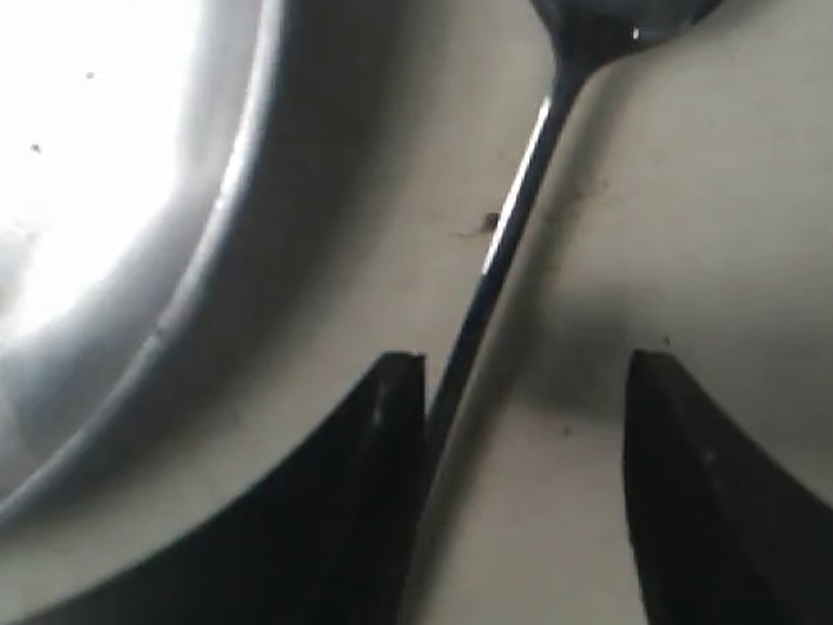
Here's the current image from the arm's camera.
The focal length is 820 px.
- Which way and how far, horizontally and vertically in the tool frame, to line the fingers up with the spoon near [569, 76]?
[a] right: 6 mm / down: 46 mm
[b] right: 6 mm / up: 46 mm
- b
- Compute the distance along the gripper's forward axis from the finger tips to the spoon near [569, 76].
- 15 mm
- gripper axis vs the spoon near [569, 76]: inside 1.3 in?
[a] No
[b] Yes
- a
